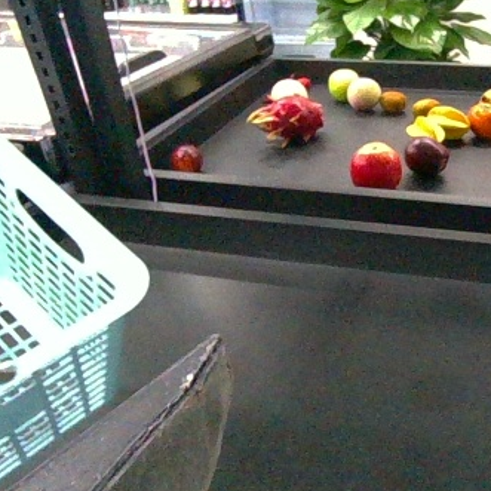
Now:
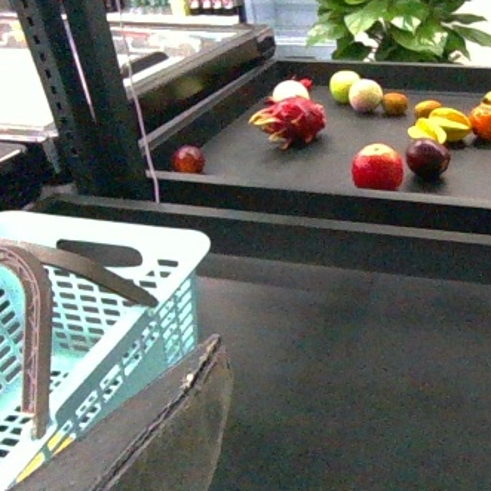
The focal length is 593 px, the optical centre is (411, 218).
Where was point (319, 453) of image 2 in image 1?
[317, 452]
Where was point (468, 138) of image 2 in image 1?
[466, 137]
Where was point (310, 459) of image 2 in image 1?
[308, 458]
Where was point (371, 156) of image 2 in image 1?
[369, 155]
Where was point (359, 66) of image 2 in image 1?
[358, 64]
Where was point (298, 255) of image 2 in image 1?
[297, 254]
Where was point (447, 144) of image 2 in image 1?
[445, 143]
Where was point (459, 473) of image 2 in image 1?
[457, 473]
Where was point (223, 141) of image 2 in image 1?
[221, 140]
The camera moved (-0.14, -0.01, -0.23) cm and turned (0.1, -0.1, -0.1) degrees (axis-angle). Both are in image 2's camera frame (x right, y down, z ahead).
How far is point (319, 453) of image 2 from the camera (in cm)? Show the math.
Match in image 1: (317, 452)
Lens distortion: small
Corrected for the turn = (317, 452) rotated by (-0.1, 0.1, 0.1) degrees = (318, 453)
Parallax in x = 318 − 319 = -1 px, too small to triangulate
Depth ≈ 62.9 cm
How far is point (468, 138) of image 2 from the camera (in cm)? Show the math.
Match in image 1: (466, 137)
Lens distortion: small
Corrected for the turn = (466, 137) rotated by (-0.1, 0.1, 0.1) degrees = (467, 138)
Parallax in x = 467 − 468 = -1 px, too small to triangulate
Depth ≈ 129.9 cm
